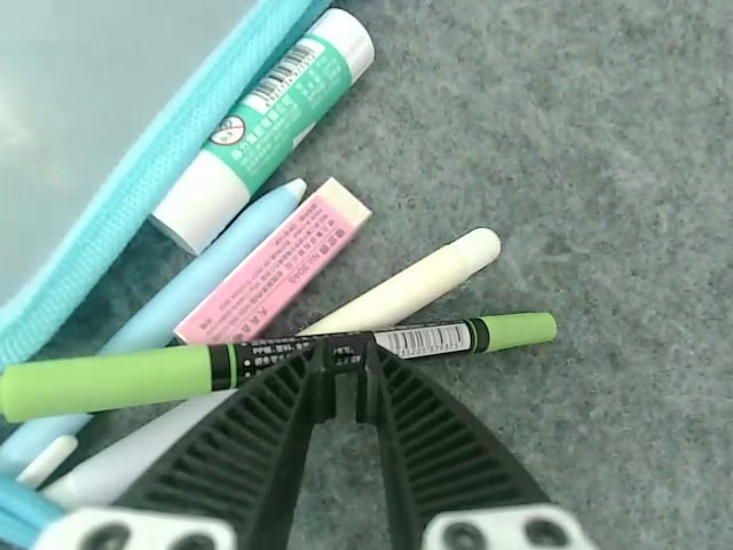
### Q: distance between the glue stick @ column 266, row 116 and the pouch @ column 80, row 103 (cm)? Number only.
5.6

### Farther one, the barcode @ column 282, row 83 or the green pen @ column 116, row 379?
barcode

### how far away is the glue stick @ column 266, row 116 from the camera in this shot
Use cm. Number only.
14.5

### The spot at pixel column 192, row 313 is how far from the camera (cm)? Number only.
13.2

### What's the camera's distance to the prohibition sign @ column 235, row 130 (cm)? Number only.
14.2

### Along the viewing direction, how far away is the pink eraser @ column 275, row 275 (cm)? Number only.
13.8

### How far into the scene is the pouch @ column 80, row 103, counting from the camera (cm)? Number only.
15.1

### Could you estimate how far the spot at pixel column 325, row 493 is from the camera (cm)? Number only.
14.2

